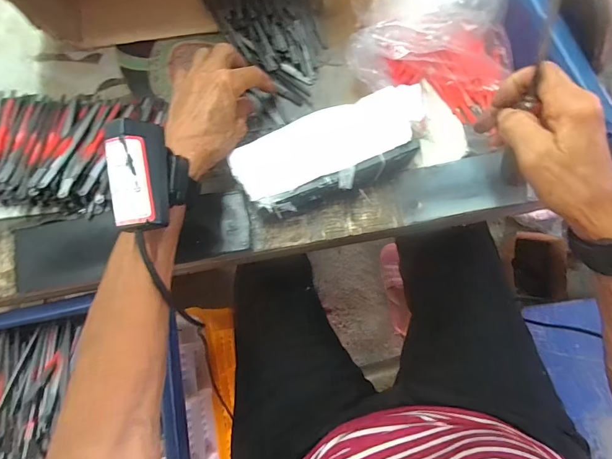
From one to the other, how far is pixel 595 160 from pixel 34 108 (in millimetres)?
469

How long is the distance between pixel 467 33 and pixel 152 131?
28.9 cm

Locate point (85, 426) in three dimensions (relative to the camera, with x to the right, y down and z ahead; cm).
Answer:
(-12.5, 11.2, 21.0)

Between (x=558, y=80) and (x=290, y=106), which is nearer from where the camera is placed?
(x=558, y=80)

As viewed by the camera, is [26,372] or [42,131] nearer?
[42,131]

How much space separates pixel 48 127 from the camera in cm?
35.1

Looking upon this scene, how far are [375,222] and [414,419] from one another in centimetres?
18.6

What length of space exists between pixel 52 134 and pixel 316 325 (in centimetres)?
36.0

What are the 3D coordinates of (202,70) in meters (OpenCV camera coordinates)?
(-0.085, -0.130, 0.303)

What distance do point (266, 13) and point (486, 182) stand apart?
273 millimetres

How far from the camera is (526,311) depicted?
2.780 feet

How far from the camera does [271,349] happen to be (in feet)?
1.492

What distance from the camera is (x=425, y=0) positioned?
13.43 inches

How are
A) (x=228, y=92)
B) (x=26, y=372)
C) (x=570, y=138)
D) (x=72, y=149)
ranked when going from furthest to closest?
1. (x=26, y=372)
2. (x=72, y=149)
3. (x=228, y=92)
4. (x=570, y=138)

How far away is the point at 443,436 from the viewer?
0.316 meters

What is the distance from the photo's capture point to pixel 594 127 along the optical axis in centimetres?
23.5

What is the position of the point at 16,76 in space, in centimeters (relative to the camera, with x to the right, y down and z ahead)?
(-30.0, -15.8, 38.2)

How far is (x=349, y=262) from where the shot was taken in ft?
3.202

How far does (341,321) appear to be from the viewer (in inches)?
37.15

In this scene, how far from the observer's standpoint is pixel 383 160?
0.319 metres

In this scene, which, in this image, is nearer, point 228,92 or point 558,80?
point 558,80

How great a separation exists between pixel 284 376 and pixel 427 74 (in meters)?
0.366

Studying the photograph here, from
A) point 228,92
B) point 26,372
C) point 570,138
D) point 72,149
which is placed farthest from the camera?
point 26,372
